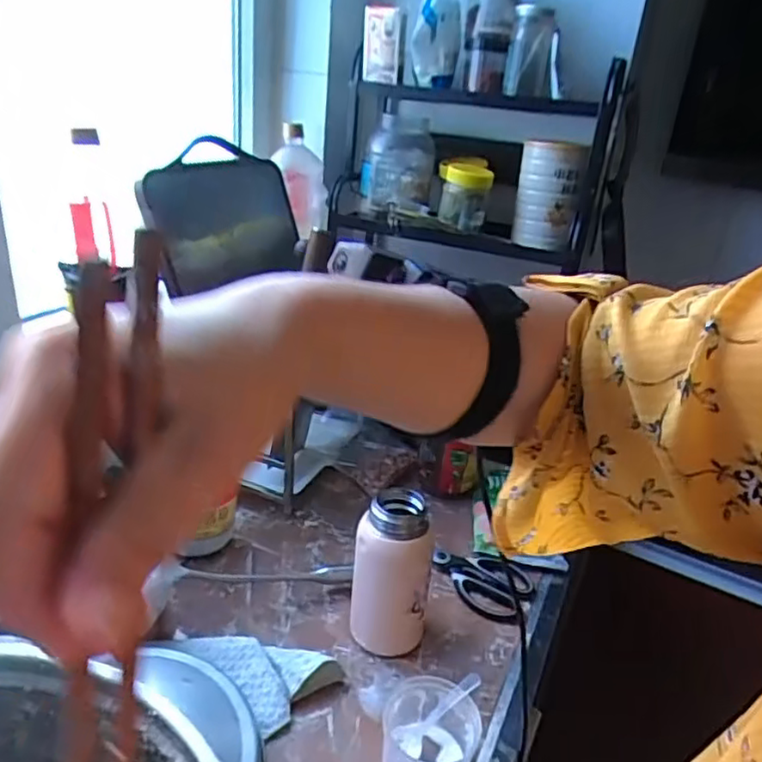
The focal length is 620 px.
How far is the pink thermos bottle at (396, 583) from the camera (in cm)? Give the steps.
Edge pixels: (398, 488), (385, 657)
Real span ~ 17.3 cm
Span in the image = sqrt((398 - 385)**2 + (657 - 488)**2) = 169 px
Depth = focal length * real span / span in the image = 620 * 17.3 / 169 = 63.5 cm
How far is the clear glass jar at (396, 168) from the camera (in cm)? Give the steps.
Edge pixels: (398, 114), (398, 208)
Real span ~ 14.8 cm
Span in the image = 208 - 114 = 94 px
Depth = focal length * real span / span in the image = 620 * 14.8 / 94 = 97.6 cm
